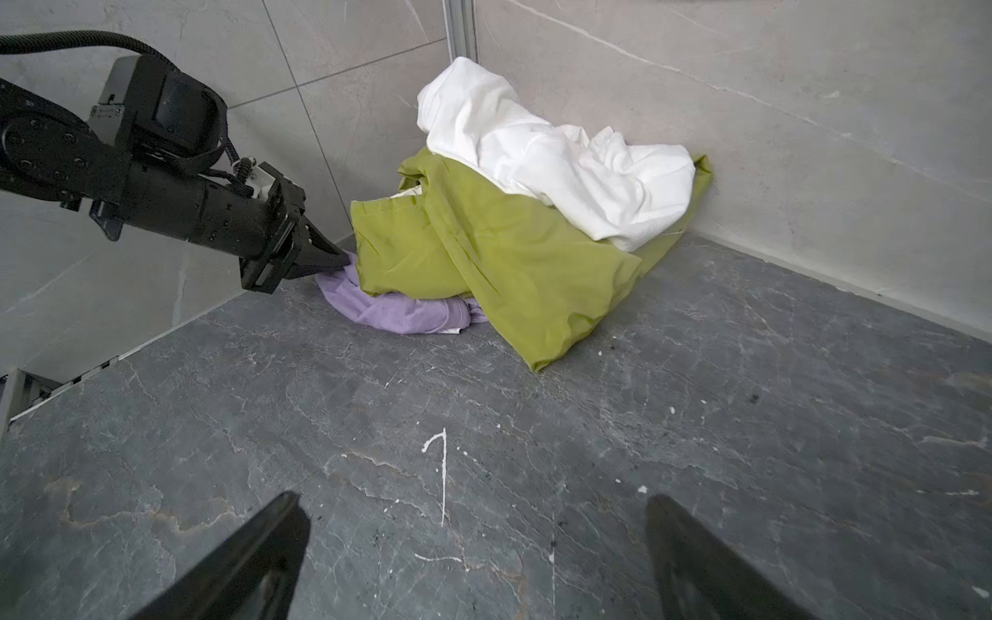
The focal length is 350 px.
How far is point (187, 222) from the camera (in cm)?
29.5
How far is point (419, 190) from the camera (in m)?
0.377
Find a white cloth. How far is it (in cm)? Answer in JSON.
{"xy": [618, 188], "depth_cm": 38.1}
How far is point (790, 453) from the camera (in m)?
0.248
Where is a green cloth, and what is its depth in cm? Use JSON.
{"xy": [466, 237], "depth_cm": 32.9}
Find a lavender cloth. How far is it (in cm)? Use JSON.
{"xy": [394, 313], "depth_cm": 35.9}
